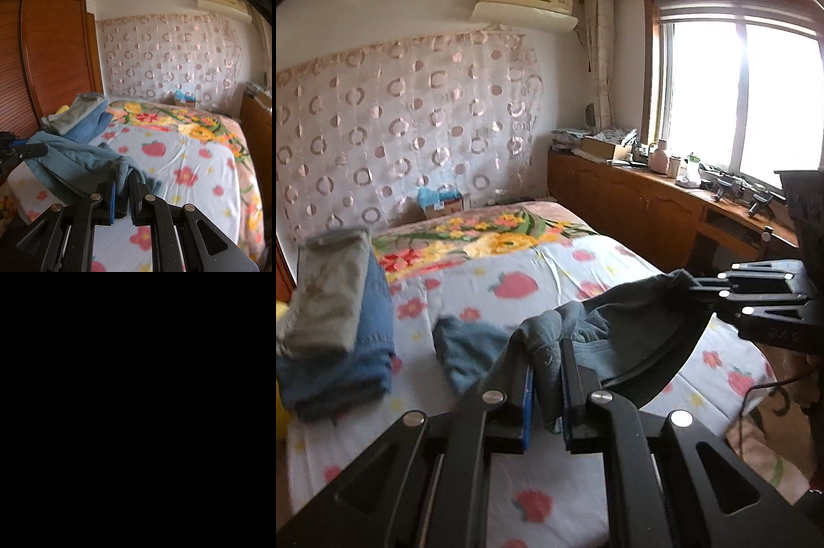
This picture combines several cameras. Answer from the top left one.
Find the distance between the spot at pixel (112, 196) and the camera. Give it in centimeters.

7.9 centimeters

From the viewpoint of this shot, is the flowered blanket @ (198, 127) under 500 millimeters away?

no

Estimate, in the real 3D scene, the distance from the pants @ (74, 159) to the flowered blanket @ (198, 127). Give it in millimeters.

1081 millimeters

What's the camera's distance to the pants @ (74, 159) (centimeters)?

16.2 centimeters

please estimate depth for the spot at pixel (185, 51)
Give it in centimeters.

149.4 centimeters

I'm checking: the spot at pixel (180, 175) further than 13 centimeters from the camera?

yes

